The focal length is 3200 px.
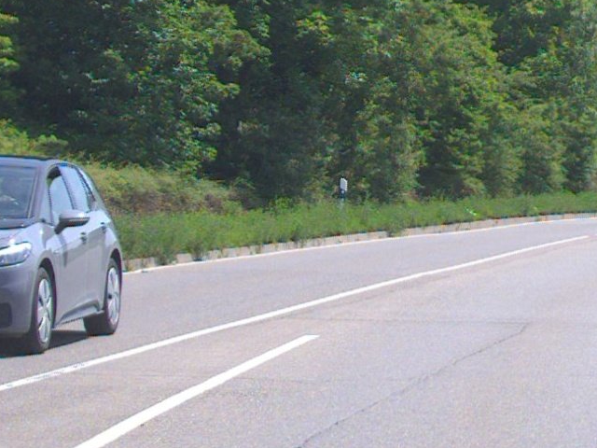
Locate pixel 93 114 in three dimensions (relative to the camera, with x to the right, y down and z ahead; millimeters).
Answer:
(-4515, -2405, 70852)

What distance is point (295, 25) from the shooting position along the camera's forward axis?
238ft

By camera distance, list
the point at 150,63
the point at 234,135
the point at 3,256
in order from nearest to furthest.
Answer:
the point at 3,256
the point at 150,63
the point at 234,135

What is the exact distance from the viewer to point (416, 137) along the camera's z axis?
7852 cm

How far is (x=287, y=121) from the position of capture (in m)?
72.1

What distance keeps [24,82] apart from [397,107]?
1481cm

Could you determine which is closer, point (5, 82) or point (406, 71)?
point (5, 82)

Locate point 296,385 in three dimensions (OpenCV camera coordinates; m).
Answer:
(-0.02, 1.11, 22.21)

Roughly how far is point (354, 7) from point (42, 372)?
51.2 metres

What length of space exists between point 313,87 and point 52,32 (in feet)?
29.5

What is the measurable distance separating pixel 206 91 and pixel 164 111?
1265mm

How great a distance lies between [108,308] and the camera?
86.8 feet

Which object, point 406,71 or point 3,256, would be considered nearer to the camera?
point 3,256

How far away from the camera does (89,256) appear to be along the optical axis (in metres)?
25.7

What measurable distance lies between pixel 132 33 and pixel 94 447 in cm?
5060

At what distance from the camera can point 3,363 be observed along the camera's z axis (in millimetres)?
24354

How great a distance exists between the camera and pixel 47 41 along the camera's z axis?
218 feet

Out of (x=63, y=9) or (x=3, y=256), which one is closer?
(x=3, y=256)

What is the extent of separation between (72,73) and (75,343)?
143 feet

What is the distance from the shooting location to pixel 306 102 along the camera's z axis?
77.2m

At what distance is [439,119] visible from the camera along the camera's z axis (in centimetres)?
7906

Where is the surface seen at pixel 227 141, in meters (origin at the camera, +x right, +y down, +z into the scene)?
(-1.50, -1.75, 67.82)

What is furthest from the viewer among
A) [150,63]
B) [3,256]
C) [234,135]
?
[234,135]
